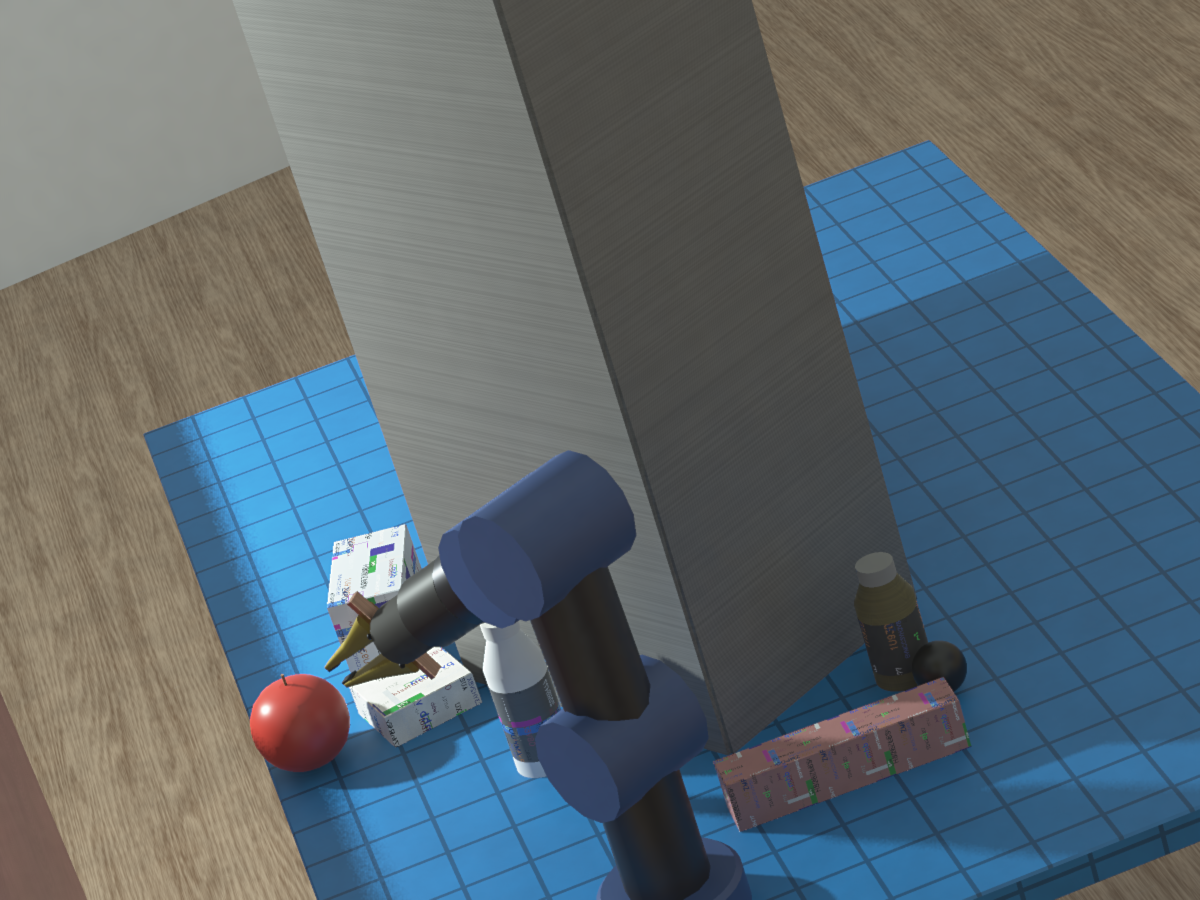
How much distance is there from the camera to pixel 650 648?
9.348ft

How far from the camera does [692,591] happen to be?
2790 mm

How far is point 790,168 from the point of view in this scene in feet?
9.170

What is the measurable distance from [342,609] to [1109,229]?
2.470m

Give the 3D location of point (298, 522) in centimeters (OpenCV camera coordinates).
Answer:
(-28.0, 6.7, 340.2)

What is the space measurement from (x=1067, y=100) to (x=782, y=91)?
1.820 feet

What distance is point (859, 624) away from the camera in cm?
285.7

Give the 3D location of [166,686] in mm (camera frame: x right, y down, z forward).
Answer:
(-579, 316, 4891)

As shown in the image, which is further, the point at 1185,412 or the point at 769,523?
the point at 1185,412

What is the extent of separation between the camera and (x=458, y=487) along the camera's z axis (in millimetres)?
2920

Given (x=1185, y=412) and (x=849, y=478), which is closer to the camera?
(x=849, y=478)

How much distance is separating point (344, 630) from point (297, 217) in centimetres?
317.2

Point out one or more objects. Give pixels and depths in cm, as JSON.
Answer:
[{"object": "ball", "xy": [939, 664], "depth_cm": 281.7}]

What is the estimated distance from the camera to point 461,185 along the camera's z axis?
2702 millimetres

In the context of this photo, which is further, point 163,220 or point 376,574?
point 163,220

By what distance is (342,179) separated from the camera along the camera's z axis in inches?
110.47

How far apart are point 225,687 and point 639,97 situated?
2308mm

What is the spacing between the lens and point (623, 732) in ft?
8.410
